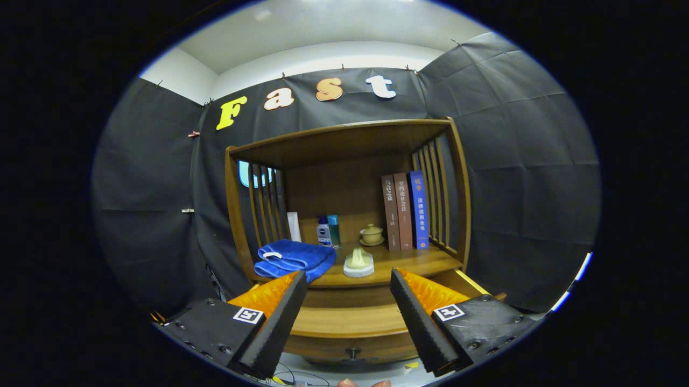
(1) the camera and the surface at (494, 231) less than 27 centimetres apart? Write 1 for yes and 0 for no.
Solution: 0
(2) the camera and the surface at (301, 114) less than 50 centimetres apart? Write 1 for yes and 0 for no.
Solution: 0
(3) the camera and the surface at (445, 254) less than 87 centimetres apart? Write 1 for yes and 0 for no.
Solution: 1
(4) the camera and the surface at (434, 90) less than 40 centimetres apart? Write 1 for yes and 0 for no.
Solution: 0
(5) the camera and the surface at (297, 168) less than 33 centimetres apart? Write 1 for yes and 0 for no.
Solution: 0
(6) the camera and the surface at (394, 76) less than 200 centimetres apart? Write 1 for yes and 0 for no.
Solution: 1
